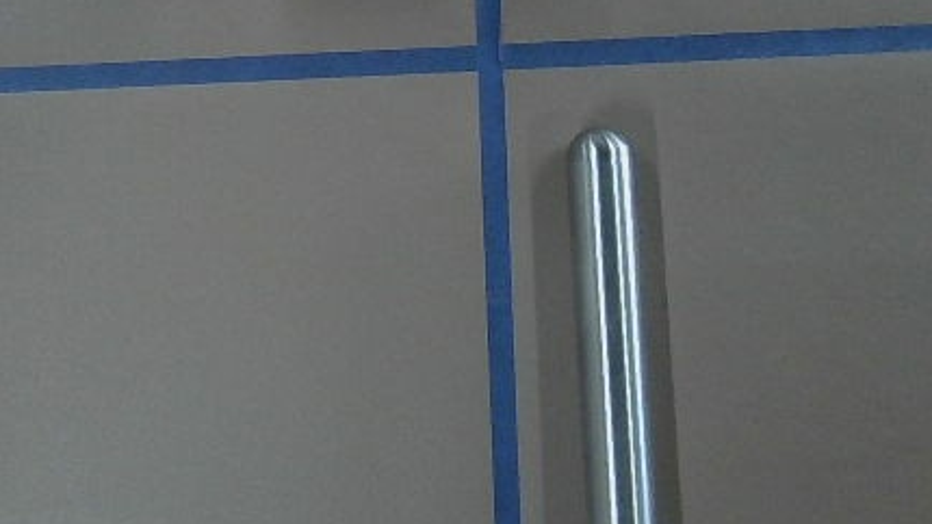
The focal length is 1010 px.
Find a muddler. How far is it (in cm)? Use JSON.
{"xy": [616, 384], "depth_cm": 37.2}
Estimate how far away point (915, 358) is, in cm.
37.3
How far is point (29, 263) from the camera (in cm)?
39.7
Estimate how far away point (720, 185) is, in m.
0.377
